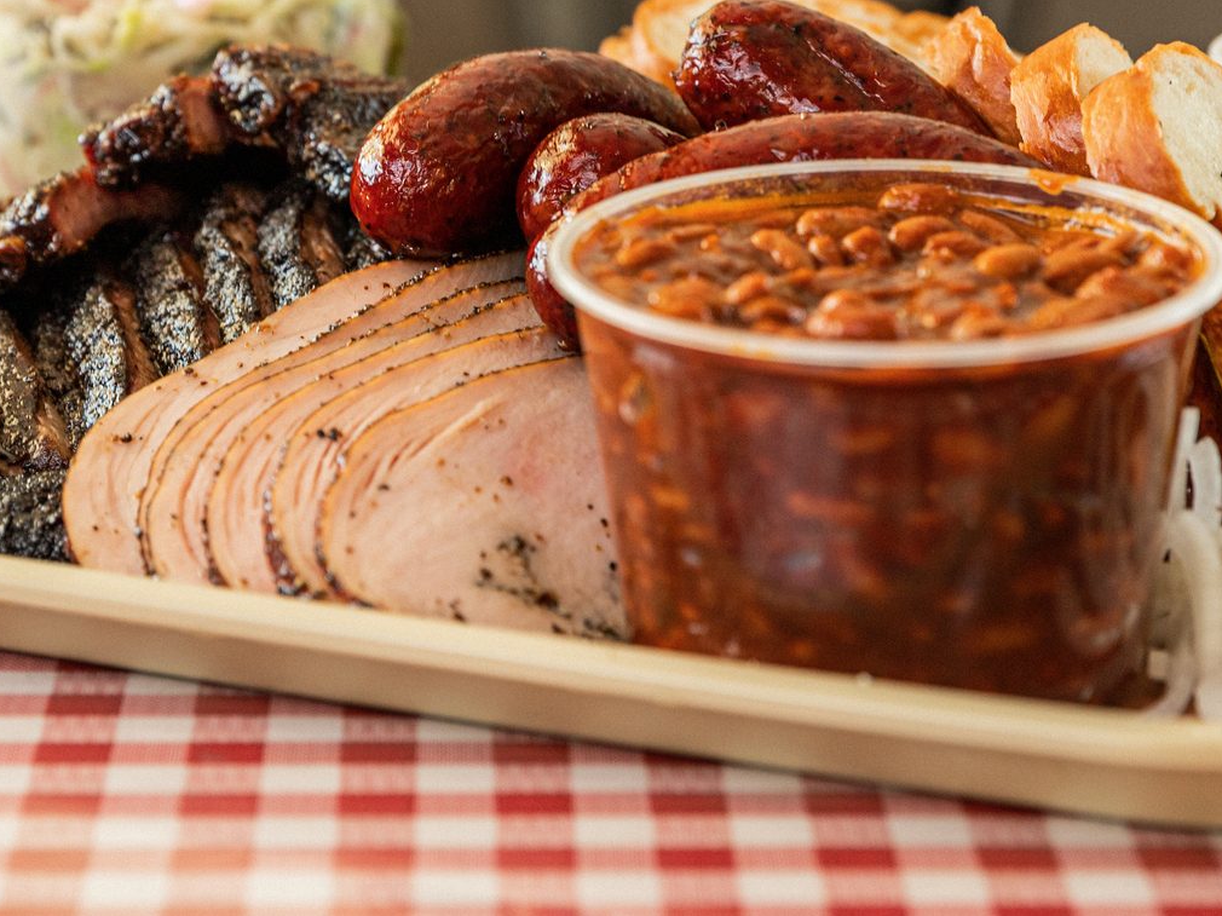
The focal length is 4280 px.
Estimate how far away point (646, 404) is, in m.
0.74
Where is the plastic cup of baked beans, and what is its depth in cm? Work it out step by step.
Position in the image: (894, 414)
Endpoints: (587, 357), (1171, 460)
Apparent span = √((1171 - 587)² + (460 - 357)²) = 593 px
Physical span ≈ 10.3 cm
Distance = focal length · physical span / apparent span = 4280 · 10.3 / 593 = 74.3 cm
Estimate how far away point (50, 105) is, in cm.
103.8
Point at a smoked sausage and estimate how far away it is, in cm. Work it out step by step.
Position in the image: (759, 153)
Endpoints: (532, 245), (1020, 153)
Apparent span = √((1020 - 532)² + (245 - 153)²) = 497 px
Physical span ≈ 9.3 cm
Distance = focal length · physical span / apparent span = 4280 · 9.3 / 497 = 80.1 cm
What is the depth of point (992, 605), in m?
0.73
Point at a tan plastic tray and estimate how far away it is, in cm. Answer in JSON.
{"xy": [409, 647], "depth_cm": 75.4}
